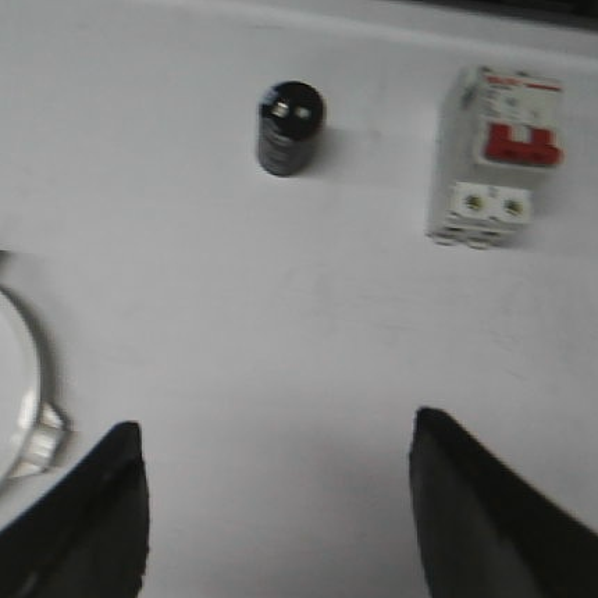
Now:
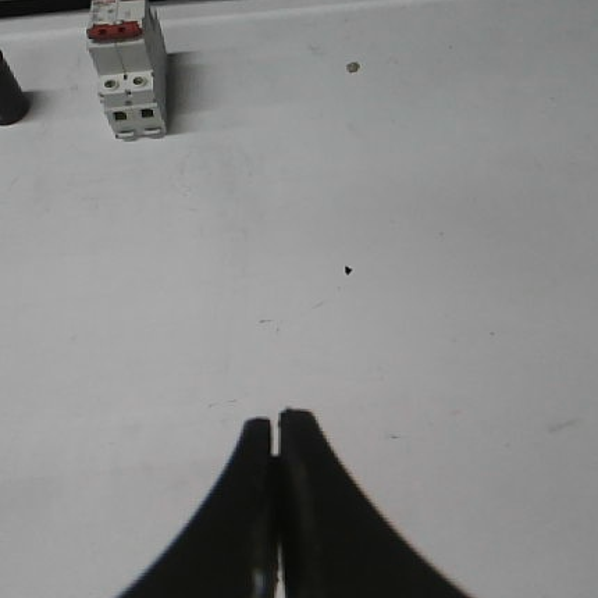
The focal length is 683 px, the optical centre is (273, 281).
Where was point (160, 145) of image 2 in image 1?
[481, 260]
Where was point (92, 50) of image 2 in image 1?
[478, 164]
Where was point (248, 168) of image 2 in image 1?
[592, 328]
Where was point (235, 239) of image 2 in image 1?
[568, 435]
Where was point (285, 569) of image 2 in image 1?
on the gripper
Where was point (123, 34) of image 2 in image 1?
[535, 161]
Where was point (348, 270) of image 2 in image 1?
out of view
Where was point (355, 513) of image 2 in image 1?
on the gripper
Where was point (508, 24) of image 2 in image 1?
out of view
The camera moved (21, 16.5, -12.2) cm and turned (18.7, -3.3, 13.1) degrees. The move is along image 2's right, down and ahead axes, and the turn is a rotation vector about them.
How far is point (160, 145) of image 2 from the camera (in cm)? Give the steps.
Match in image 1: (481, 260)
Lens distortion: small
Without the rotation = (481, 260) rotated by (-18.7, 3.3, -13.1) degrees = (548, 434)
Parallax in x = 548 - 160 = 388 px
Pixels from centre = 548 - 273 = 275 px
Depth = (focal length * move right - pixels from centre * move ahead) / parallax = (683 * 21 - 275 * (-12.2)) / 388 = (14343 - (-3355)) / 388 = 17698 / 388 = 45.6 cm
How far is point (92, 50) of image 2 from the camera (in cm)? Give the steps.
Match in image 1: (478, 164)
Lens distortion: small
Without the rotation = (478, 164) rotated by (-18.7, 3.3, -13.1) degrees = (512, 338)
Parallax in x = 512 - 92 = 420 px
Pixels from centre = 512 - 273 = 239 px
Depth = (focal length * move right - pixels from centre * move ahead) / parallax = (683 * 21 - 239 * (-12.2)) / 420 = (14343 - (-2915.8)) / 420 = 17258.8 / 420 = 41.1 cm
